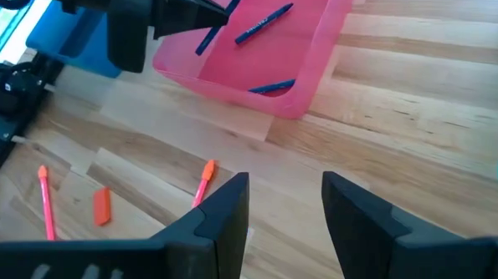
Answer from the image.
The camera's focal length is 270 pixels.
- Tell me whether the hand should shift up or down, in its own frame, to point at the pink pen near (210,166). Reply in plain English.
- For pointing at the pink pen near (210,166), the required vertical shift in the gripper's own frame is down.
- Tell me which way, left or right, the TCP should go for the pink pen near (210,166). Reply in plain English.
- To reach the pink pen near (210,166), the hand has to go left.
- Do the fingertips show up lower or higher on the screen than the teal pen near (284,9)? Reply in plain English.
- The fingertips are lower in the picture.
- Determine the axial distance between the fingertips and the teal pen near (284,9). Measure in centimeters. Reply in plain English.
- The teal pen near (284,9) lies ahead of the gripper tips, along the gripper axis, by 29.4 cm.
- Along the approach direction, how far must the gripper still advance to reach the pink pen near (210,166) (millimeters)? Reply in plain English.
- Along the tool axis, the pink pen near (210,166) sits beyond the tool tip by 187 mm.
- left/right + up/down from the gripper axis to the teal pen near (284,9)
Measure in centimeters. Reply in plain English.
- To center the teal pen near (284,9) on the tool axis, the gripper moves 1.7 cm to the right and 8.8 cm up.
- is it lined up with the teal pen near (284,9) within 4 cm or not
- no
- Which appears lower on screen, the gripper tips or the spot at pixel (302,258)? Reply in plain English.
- In the image, the spot at pixel (302,258) appears lower than the gripper tips.
